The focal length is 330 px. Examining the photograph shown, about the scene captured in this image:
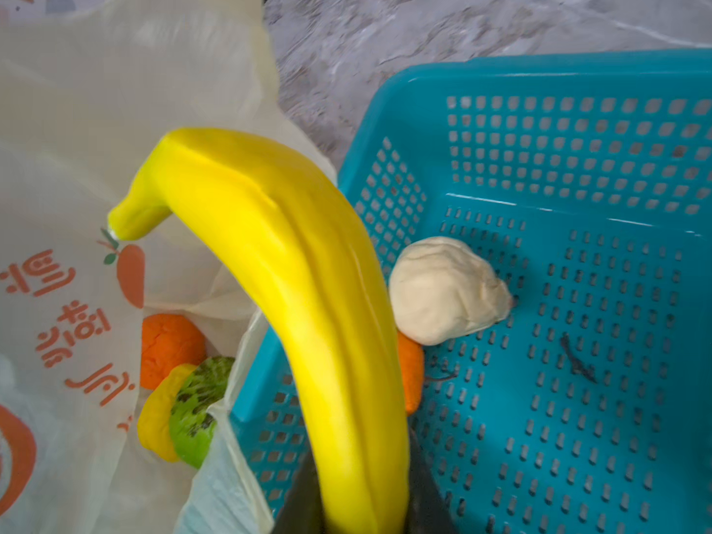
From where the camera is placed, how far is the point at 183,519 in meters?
0.178

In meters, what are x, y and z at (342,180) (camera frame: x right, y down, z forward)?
(-0.009, -0.056, 0.223)

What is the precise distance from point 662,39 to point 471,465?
37.2 cm

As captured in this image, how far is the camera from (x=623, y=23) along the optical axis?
297 mm

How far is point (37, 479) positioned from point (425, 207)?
11.66 inches

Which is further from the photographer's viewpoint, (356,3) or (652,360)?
(356,3)

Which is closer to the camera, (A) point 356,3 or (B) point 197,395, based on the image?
(B) point 197,395

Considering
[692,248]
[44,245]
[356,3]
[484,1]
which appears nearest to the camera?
[44,245]

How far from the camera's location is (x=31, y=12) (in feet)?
1.456

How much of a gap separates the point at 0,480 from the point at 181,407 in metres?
0.082

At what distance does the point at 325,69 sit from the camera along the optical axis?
0.448 m

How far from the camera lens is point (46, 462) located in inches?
7.12

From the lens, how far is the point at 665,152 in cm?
19.0

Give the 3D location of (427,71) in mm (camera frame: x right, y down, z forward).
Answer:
(51, -131, 228)

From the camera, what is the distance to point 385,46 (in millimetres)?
417

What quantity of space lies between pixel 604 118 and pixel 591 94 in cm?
1.8

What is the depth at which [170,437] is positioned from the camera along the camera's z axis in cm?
22.6

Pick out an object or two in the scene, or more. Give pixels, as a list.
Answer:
- yellow banana (307, 293)
- green round fruit (198, 411)
